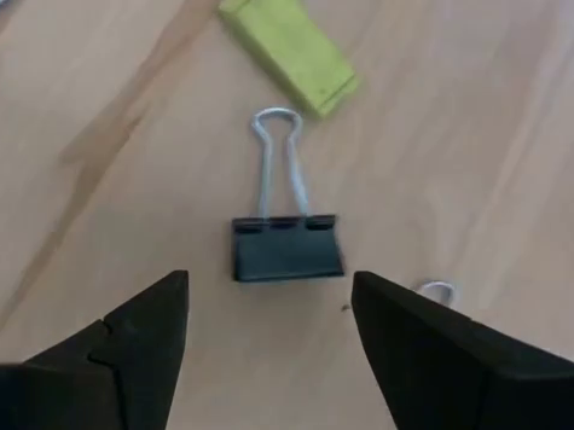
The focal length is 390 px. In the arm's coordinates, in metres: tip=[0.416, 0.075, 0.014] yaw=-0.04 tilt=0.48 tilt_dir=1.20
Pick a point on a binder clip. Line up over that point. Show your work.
Binder clip: pixel (285, 247)
Going straight down, the gripper lands at: (258, 283)
Offset right in the picture ~ 0.010 m
Offset up in the picture ~ 0.011 m
Picture right, in the arm's axes = (cos(yaw), sin(yaw)) = (cos(-0.04), sin(-0.04)) = (0.999, -0.040)
Picture up, in the arm's axes = (-sin(yaw), cos(yaw)) = (0.040, 0.999)
Move = offset right * picture right + offset up * picture up = 0.010 * (0.999, -0.040) + 0.011 * (0.040, 0.999) = (0.010, 0.011) m
Target = tip + move = (0.416, 0.075) + (0.010, 0.011) = (0.426, 0.086) m
Distance to move = sqrt(0.010**2 + 0.011**2) = 0.015 m
Lined up to begin with (within 0.02 m)? 0.015 < 0.02, so yes
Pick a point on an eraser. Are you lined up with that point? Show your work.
Eraser: pixel (274, 29)
Going straight down, the gripper lands at: (258, 283)
Offset right in the picture ~ 0.005 m
Offset up in the picture ~ 0.082 m
Picture right, in the arm's axes = (cos(yaw), sin(yaw)) = (cos(-0.04), sin(-0.04)) = (0.999, -0.040)
Picture up, in the arm's axes = (-sin(yaw), cos(yaw)) = (0.040, 0.999)
Move = offset right * picture right + offset up * picture up = 0.005 * (0.999, -0.040) + 0.082 * (0.040, 0.999) = (0.008, 0.082) m
Target = tip + move = (0.416, 0.075) + (0.008, 0.082) = (0.424, 0.157) m
Distance to move = sqrt(0.008**2 + 0.082**2) = 0.082 m
Lined up (within 0.02 m)? 0.082 >= 0.02, so no
